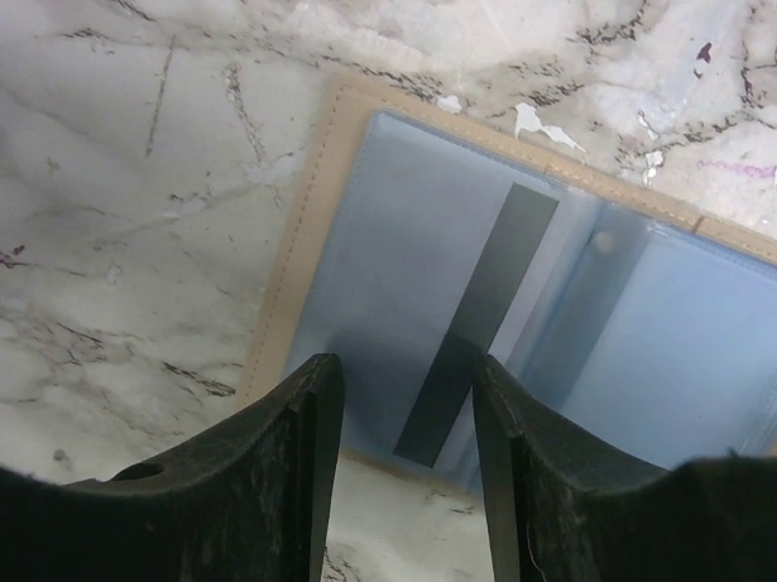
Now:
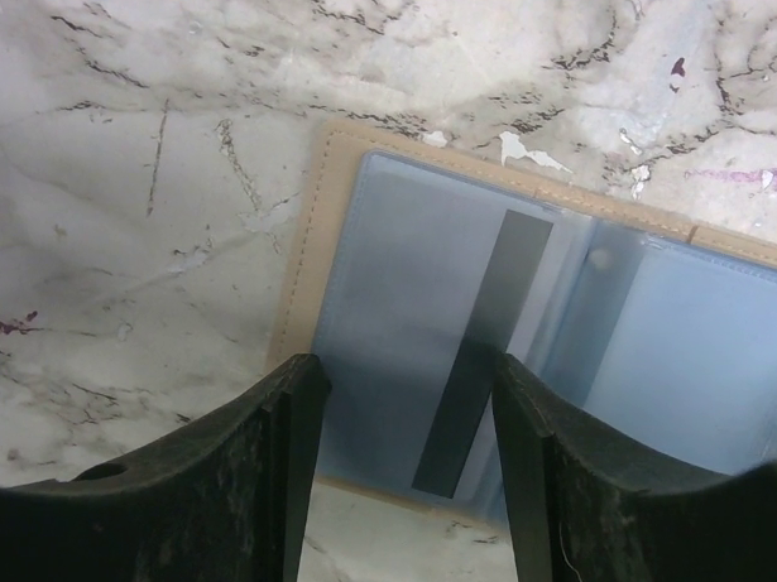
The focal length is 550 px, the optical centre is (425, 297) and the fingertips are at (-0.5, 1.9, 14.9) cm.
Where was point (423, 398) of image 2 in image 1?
[411, 369]
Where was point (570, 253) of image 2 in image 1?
[573, 233]
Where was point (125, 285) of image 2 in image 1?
[118, 227]
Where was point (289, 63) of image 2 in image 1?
[305, 9]
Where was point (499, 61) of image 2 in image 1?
[523, 28]
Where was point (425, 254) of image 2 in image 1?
[426, 221]
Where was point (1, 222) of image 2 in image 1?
out of view
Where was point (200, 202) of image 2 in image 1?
[201, 147]
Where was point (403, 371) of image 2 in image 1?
[394, 340]
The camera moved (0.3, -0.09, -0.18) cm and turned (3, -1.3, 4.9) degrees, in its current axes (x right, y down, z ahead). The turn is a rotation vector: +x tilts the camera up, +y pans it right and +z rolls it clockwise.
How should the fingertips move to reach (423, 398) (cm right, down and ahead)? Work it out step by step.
In image 1: (411, 369)
Lens distortion: small
With the camera's turn undone = (411, 369) rotated by (-3, 1.3, -4.9) degrees = (431, 399)
Disparity in x = 431 - 423 = 8 px, too small to triangulate
Depth by eye ≈ 15.9 cm
Right of the camera = (x - centre x) × depth / focal length = (423 - 425) × 15.9 / 550 = -0.1 cm
Down from the camera = (y - centre y) × depth / focal length = (398 - 297) × 15.9 / 550 = 2.9 cm
Offset = (right, down, depth) - fingertips = (-0.1, 2.9, 15.9) - (-0.5, 1.9, 14.9) = (0.4, 1.0, 1.0) cm
Between the fingers? maybe
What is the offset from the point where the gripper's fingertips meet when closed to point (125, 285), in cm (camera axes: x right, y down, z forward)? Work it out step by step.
In image 1: (118, 227)
Lens distortion: small
With the camera's turn undone = (118, 227) rotated by (-3, 1.3, -4.9) degrees = (132, 282)
Disparity in x = 132 - 125 = 7 px, too small to triangulate
Depth by eye ≈ 15.7 cm
Right of the camera = (x - centre x) × depth / focal length = (125 - 425) × 15.7 / 550 = -8.6 cm
Down from the camera = (y - centre y) × depth / focal length = (285 - 297) × 15.7 / 550 = -0.3 cm
Offset = (right, down, depth) - fingertips = (-8.6, -0.3, 15.7) - (-0.5, 1.9, 14.9) = (-8.1, -2.2, 0.8) cm
Between the fingers? no
